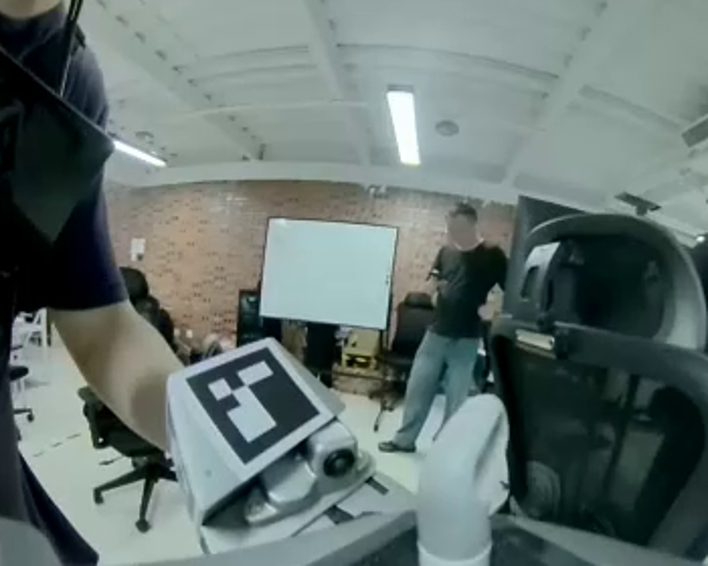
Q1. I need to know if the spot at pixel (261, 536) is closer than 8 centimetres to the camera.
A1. No

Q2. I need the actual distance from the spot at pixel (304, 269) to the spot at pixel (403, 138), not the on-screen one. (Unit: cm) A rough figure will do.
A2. 144 centimetres

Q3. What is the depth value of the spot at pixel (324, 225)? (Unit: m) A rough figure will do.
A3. 2.90 metres

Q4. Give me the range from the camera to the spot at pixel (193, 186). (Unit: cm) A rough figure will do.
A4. 473 centimetres

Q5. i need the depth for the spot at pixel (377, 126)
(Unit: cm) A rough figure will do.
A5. 335 centimetres

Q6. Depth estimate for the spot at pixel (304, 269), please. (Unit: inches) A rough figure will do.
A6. 115 inches

